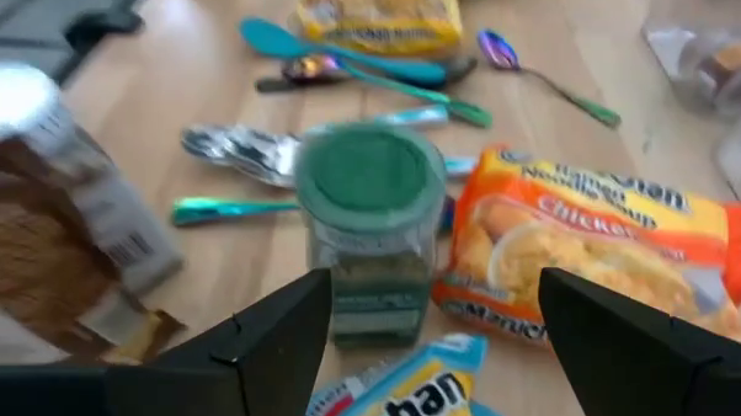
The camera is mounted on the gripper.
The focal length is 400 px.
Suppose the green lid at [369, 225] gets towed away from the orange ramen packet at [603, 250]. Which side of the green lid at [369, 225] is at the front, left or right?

left

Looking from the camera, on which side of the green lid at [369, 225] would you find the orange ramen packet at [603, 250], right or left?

right

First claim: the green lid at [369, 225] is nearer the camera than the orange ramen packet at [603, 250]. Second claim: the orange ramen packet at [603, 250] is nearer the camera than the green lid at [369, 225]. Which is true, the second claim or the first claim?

the first claim

